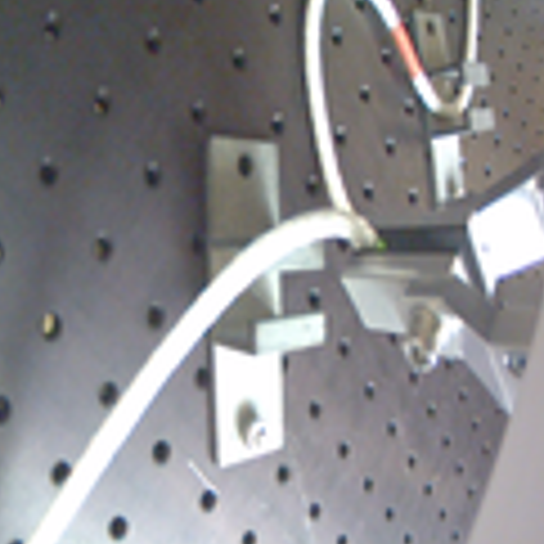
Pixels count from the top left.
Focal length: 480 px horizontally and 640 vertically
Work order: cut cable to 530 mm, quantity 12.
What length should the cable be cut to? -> 530 mm
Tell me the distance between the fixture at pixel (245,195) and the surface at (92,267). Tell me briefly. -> My estimate is 56 mm.
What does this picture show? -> It shows metal brackets and pale cables on a dark board dotted with a grid of holes.
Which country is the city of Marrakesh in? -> Marrakesh is in Morocco.
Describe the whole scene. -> A dark surface with rows of holes holds several silver metal brackets. A thick white cable curves in from the lower left to a metal part near the middle, and another cable runs up from there. More metal pieces and a cable with a red section are in the background.
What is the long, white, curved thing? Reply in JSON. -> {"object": "cable"}
